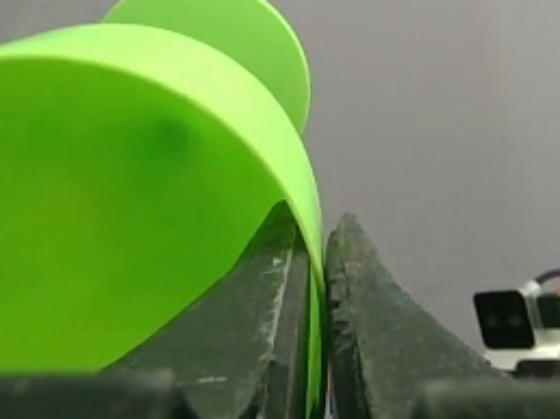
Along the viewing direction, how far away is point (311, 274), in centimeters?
It's about 11.4 cm away.

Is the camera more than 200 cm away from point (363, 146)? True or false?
false

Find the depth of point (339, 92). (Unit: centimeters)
Depth: 87.6 cm.

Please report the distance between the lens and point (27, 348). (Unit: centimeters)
About 17.0 cm from the camera.

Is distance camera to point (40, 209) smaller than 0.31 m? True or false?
true

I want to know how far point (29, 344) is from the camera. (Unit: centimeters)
17.0 cm, roughly.

